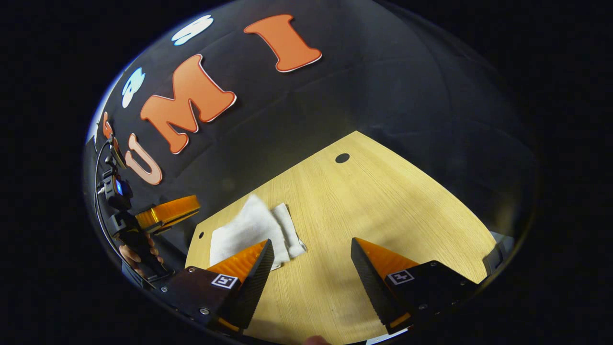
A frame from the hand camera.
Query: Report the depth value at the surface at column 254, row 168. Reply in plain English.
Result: In camera coordinates, the surface at column 254, row 168 has a depth of 63.9 cm.
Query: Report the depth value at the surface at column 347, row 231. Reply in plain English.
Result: In camera coordinates, the surface at column 347, row 231 has a depth of 32.8 cm.
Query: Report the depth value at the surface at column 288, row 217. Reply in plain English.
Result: In camera coordinates, the surface at column 288, row 217 has a depth of 45.1 cm.
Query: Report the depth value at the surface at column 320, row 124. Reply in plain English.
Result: In camera coordinates, the surface at column 320, row 124 has a depth of 55.5 cm.
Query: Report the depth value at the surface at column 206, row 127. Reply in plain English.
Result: In camera coordinates, the surface at column 206, row 127 has a depth of 45.6 cm.
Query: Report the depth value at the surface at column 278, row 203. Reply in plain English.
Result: In camera coordinates, the surface at column 278, row 203 has a depth of 53.6 cm.
